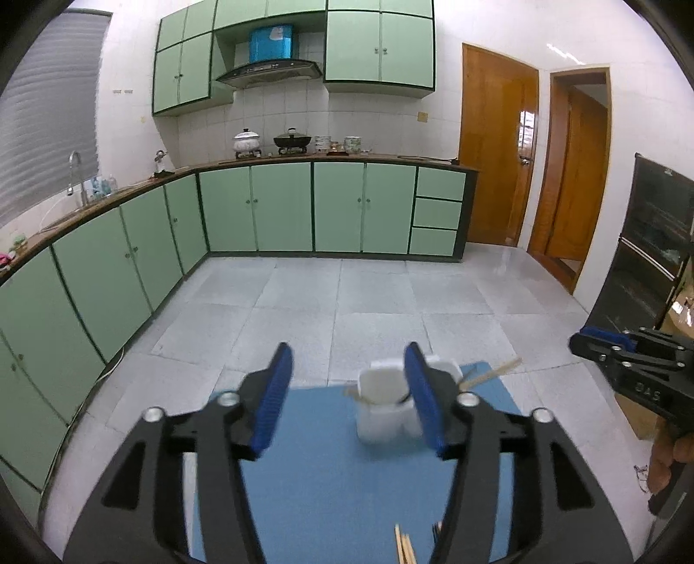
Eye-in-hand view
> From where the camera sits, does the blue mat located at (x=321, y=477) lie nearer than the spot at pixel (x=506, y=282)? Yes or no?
Yes
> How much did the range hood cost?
Can't tell from the photo.
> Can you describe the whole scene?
A tiled kitchen has light green cabinets along the left and back walls, with pots on the counter and a range hood above. Two wooden doors stand at the back right, and a dark cabinet is by the right edge. In the foreground, black gripper fingers with blue pads are in front of a blue surface with a white container and some thin sticks, and a hand holds another black device at the right.
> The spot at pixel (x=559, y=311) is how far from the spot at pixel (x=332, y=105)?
About 249 cm
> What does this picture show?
It shows a kitchen with green cabinets, seen past black and blue gripper fingers over a blue surface with a white container on it.
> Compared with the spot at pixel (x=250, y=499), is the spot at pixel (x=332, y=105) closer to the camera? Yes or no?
No
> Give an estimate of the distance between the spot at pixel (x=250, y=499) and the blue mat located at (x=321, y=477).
About 12 cm
